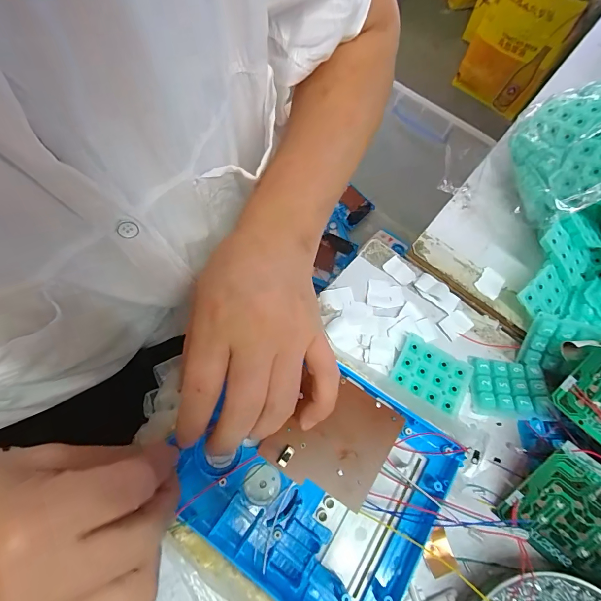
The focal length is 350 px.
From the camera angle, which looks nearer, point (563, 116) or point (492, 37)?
point (563, 116)

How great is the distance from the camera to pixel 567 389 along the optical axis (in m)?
0.253

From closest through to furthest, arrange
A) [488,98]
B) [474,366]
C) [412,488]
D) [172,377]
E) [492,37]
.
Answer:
[412,488]
[172,377]
[474,366]
[492,37]
[488,98]

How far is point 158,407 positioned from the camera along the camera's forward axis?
0.847 feet

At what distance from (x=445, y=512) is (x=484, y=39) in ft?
5.330

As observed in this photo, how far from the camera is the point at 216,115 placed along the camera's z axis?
223mm

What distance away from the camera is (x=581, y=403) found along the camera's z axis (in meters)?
0.247

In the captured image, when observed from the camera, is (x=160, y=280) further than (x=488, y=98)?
No

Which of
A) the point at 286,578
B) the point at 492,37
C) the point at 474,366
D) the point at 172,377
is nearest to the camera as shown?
the point at 286,578

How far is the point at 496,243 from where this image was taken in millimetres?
342

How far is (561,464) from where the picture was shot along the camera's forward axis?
0.790ft

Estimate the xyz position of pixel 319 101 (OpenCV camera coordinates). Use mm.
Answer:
(14, -151, 267)

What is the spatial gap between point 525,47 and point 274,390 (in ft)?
5.200

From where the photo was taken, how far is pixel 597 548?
0.769 ft

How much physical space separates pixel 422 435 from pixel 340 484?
0.214 feet

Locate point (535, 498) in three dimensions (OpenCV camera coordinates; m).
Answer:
(0.164, 0.138, 0.247)

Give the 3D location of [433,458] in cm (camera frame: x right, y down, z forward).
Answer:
(9.0, 10.7, 23.7)

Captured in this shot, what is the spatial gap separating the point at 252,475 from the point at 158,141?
0.688 ft

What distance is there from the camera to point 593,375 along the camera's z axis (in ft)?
0.825

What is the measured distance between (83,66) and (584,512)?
388 mm

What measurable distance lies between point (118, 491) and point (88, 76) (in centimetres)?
18.7

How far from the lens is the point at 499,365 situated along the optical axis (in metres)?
0.295
